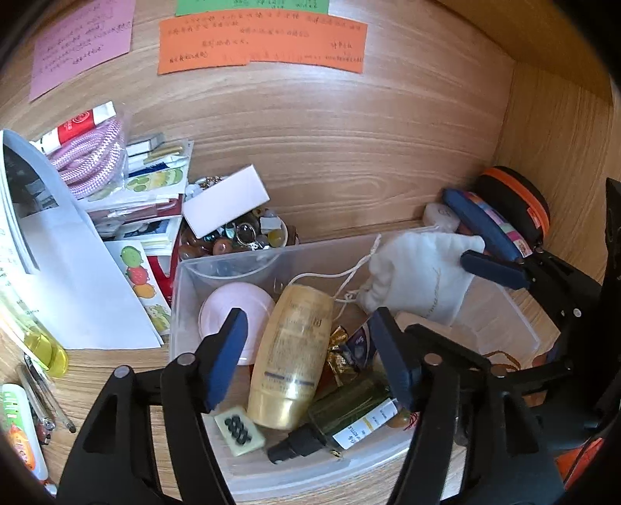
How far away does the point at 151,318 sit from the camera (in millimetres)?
168

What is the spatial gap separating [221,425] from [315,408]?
0.232 ft

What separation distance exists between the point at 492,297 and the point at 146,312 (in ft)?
0.996

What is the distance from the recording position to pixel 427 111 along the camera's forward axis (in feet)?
0.832

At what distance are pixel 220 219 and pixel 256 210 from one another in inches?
2.18

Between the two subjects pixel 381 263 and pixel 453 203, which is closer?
pixel 381 263

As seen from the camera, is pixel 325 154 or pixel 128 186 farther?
pixel 325 154

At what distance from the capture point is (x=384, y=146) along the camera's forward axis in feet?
0.901

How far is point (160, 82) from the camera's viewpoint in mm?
147

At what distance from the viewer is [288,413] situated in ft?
0.414

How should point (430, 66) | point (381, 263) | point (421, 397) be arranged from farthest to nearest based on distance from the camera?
point (430, 66)
point (381, 263)
point (421, 397)

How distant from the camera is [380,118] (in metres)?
0.247

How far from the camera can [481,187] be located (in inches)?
12.75

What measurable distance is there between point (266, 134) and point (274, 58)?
83 millimetres

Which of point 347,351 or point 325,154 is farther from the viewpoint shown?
point 325,154

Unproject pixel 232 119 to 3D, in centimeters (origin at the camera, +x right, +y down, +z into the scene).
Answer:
(-7.8, -13.2, 20.1)

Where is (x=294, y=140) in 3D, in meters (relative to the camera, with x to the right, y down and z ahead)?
(-0.017, -0.121, 0.238)

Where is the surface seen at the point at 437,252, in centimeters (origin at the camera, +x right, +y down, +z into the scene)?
(9.6, 0.1, 16.3)

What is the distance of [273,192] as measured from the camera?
269mm

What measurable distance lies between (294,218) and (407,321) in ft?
0.633

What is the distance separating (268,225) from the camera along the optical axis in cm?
23.1

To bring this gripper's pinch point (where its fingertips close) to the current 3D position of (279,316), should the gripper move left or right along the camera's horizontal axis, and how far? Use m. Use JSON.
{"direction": "left", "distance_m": 0.021}

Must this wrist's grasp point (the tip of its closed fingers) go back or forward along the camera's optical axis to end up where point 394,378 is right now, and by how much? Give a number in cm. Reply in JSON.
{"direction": "back", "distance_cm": 5.2}

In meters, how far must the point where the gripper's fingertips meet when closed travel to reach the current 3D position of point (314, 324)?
0.031

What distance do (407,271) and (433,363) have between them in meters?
0.103

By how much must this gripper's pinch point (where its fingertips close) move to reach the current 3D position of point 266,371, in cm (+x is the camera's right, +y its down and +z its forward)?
(-2.8, 4.2, 0.7)

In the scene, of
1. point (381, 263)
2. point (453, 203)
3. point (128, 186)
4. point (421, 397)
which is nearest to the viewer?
point (421, 397)
